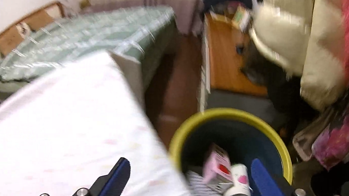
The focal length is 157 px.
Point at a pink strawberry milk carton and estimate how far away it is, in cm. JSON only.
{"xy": [217, 165], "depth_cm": 31.3}
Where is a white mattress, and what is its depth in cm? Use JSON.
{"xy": [71, 133], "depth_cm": 20.1}
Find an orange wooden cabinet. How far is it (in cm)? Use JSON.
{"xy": [226, 62], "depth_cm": 76.2}
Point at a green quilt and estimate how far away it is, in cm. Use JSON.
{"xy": [89, 34], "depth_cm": 102.0}
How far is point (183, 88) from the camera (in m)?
1.590
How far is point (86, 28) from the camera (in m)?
1.200
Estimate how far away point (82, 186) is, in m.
0.154
